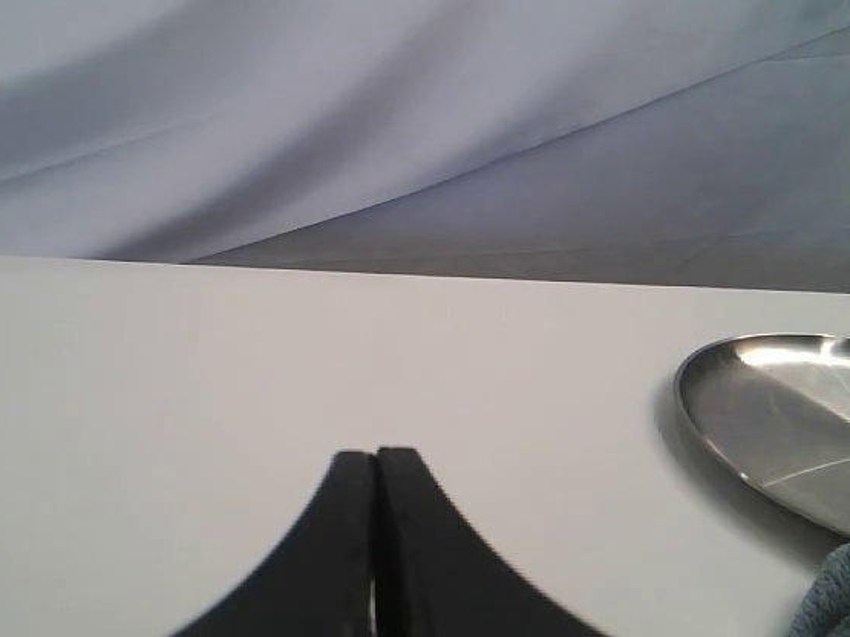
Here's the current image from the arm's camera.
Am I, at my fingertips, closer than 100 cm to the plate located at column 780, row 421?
Yes.

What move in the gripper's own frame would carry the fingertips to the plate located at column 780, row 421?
Right by 25.7 cm; down by 14.9 cm; forward by 32.9 cm.

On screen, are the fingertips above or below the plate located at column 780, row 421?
Below.

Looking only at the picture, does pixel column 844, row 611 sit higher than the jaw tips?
No.

